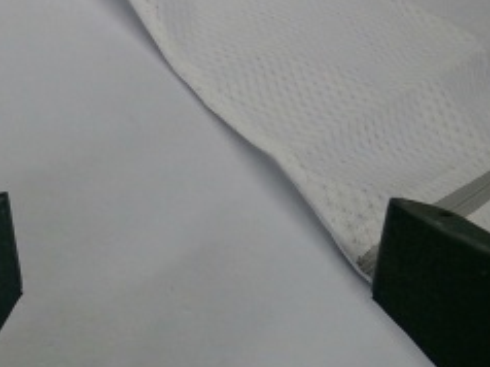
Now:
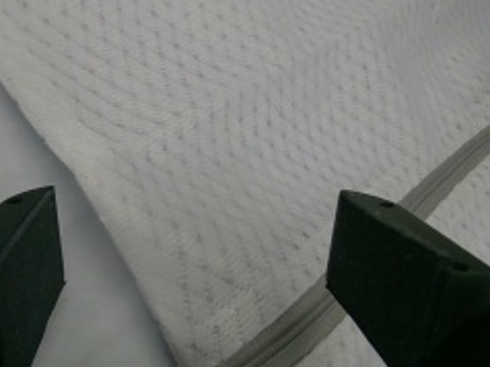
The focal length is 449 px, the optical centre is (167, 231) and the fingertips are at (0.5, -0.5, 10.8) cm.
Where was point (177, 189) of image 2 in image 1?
[328, 167]
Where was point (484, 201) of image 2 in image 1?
out of view
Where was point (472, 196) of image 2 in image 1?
out of view
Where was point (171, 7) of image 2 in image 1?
[305, 80]
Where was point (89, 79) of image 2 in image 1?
[267, 118]
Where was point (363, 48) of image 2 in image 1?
[433, 90]
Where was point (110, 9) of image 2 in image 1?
[271, 84]
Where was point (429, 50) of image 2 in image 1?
[484, 89]
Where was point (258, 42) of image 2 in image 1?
[361, 92]
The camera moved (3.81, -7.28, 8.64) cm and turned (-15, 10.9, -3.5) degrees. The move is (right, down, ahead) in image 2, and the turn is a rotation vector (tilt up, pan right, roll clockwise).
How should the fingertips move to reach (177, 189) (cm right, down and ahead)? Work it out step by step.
Same point in image 1: (328, 167)
Lens distortion: small
With the camera's turn undone = (328, 167) rotated by (15, -10.9, 3.5) degrees = (251, 54)
Disparity in y = 54 - 189 = -135 px
Pixels from centre = 54 - 231 = -177 px
Depth = (focal length * move down - pixels from centre * move ahead) / disparity = (449 * (-7.28) - (-177) * 8.64) / (-135) = (-3268.72 - (-1529.28)) / (-135) = -1739.44 / (-135) = 12.9 cm
Right of the camera = (x - centre x) * depth / focal length = (177 - 167) * 12.9 / 449 = 0.3 cm
Down from the camera = (y - centre y) * depth / focal length = (189 - 231) * 12.9 / 449 = -1.2 cm
Offset = (right, down, depth) - fingertips = (0.3, -1.2, 12.9) - (0.5, -0.5, 10.8) = (-0.2, -0.7, 2.1) cm
Between the fingers? no
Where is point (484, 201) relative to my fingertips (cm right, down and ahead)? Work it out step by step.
Same point in image 1: out of view, so can't triangulate
Depth: about 18.1 cm
Right of the camera: about 13.0 cm
Down from the camera: about -1.2 cm
Offset = (right, down, depth) - fingertips = (13.0, -1.2, 18.1) - (0.5, -0.5, 10.8) = (12.5, -0.7, 7.3) cm
Between the fingers? no
